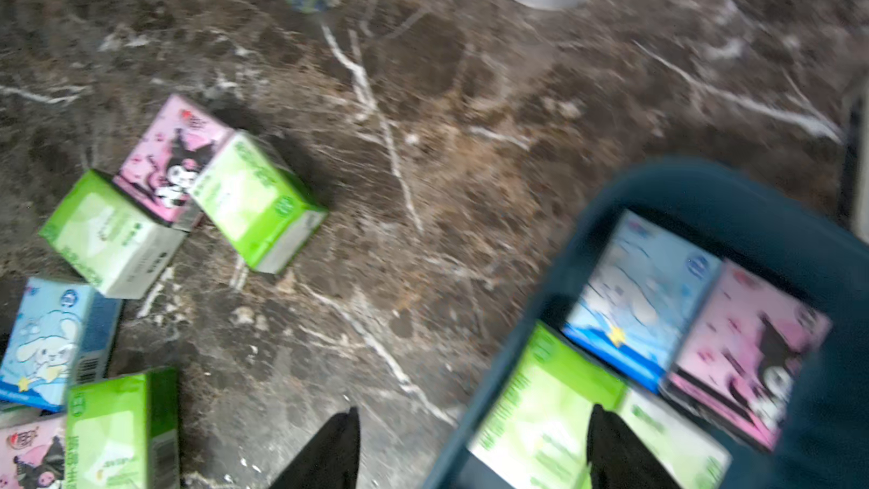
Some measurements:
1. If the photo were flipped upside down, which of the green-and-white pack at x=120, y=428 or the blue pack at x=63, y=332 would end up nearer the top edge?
the green-and-white pack
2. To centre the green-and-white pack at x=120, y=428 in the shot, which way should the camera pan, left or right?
left
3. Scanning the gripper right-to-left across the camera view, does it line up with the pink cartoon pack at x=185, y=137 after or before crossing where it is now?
after
